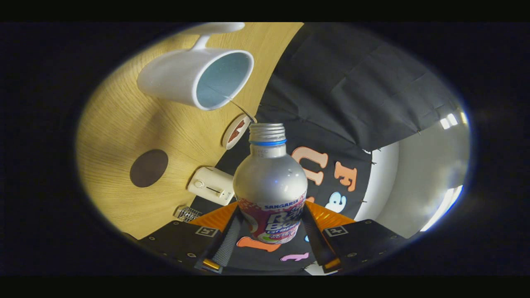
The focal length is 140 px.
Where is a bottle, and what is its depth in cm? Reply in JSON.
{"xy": [269, 176], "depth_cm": 9.3}
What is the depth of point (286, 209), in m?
0.098
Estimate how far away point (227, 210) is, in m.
0.113
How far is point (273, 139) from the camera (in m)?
0.093
